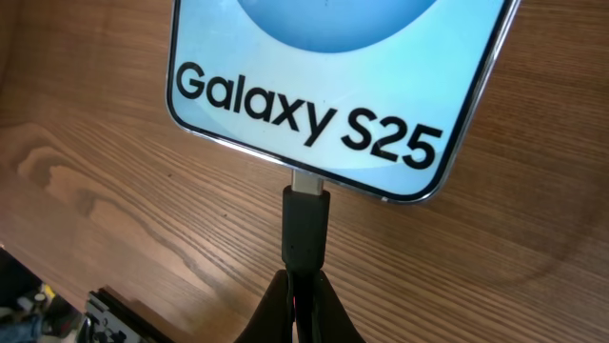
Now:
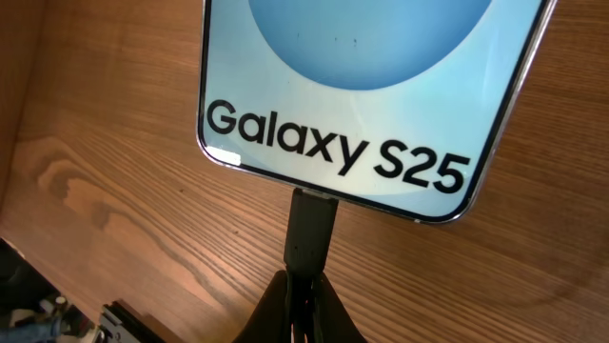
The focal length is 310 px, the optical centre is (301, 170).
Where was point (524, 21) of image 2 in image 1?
out of view
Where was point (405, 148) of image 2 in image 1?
moved
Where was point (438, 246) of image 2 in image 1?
[420, 223]
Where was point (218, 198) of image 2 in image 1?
[206, 182]
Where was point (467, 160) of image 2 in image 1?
moved
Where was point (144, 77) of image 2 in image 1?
[130, 62]
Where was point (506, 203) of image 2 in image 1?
[484, 181]
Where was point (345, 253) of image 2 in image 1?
[332, 233]
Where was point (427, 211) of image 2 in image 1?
moved
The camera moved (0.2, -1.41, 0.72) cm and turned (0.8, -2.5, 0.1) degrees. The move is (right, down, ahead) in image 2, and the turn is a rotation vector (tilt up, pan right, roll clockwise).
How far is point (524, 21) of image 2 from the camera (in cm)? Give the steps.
Same point in image 1: out of view, so can't triangulate
Depth by eye ≈ 5.3 cm
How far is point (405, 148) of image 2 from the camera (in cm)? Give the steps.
Same point in image 1: it moved, so can't triangulate
Depth by eye ≈ 6.2 cm
